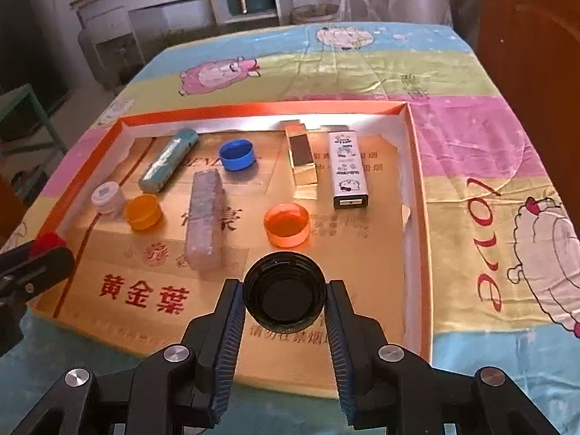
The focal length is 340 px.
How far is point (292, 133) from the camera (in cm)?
27.9
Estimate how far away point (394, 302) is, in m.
0.186
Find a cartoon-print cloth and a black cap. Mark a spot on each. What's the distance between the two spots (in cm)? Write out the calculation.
Cartoon-print cloth: at (483, 155), depth ≈ 25.8 cm
Black cap: at (285, 292), depth ≈ 12.2 cm
Difference in the image plane ≈ 18.8 cm
Depth difference = 25.8 − 12.2 = 13.6 cm
Total distance = √(difference in the image plane² + depth difference²) = √(18.8² + 13.6²) = 23.2 cm
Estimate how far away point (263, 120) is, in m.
0.305
